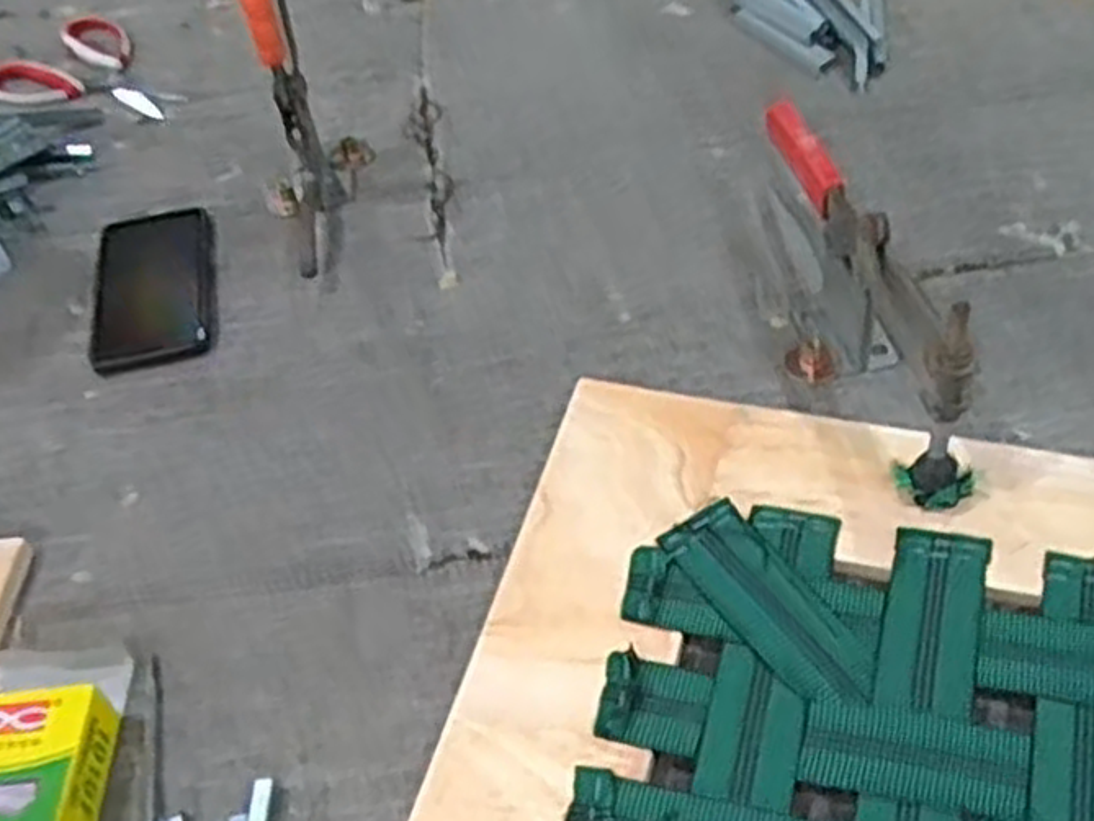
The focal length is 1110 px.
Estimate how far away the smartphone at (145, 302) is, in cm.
78.8
